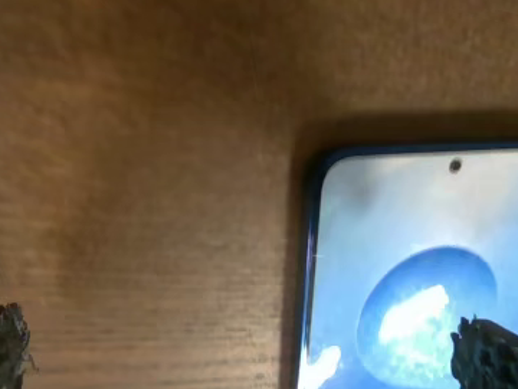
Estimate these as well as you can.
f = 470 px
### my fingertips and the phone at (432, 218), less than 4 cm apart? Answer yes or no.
No.

